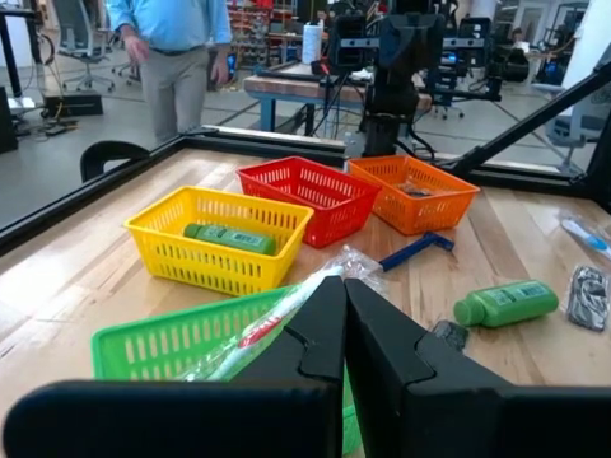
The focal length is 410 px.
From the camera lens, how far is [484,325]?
37.2 cm

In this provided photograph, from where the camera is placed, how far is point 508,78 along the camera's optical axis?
1.641 metres

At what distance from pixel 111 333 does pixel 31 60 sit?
4516 millimetres

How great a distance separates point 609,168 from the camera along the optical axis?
2.174 ft

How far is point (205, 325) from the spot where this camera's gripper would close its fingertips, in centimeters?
19.4

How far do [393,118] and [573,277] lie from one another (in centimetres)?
37.1

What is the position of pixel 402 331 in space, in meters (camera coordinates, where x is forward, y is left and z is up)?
(0.073, -0.017, -0.018)

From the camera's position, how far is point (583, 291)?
42.3 centimetres

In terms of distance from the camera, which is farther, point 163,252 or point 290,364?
point 163,252

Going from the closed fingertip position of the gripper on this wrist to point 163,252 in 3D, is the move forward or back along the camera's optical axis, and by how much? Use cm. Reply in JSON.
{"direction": "forward", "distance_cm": 27.0}

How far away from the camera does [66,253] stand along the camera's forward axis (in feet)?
1.400

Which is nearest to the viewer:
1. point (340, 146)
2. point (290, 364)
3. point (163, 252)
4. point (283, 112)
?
point (290, 364)

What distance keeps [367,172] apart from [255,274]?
25.8cm

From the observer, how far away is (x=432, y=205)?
0.503 meters

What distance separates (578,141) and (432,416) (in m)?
3.763

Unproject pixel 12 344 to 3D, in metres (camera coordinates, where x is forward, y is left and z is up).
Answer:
(0.310, 0.224, -0.088)

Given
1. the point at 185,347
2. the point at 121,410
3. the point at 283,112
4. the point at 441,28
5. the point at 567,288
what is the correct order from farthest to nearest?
the point at 283,112 > the point at 441,28 > the point at 567,288 > the point at 185,347 > the point at 121,410

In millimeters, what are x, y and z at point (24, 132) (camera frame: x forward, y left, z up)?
(3445, 2366, 810)

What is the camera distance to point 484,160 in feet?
2.363

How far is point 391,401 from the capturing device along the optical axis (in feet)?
0.211

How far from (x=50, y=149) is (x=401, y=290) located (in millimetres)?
3577

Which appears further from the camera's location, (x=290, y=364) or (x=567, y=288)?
(x=567, y=288)

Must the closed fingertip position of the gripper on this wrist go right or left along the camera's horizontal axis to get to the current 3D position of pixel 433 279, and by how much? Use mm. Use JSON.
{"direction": "right", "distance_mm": 126}

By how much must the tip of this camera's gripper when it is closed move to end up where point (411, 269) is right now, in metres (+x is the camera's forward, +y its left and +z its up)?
(0.343, -0.107, -0.024)

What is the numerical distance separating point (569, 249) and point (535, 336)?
8.54 inches

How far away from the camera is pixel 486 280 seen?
0.441 meters

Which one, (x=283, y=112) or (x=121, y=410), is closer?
(x=121, y=410)
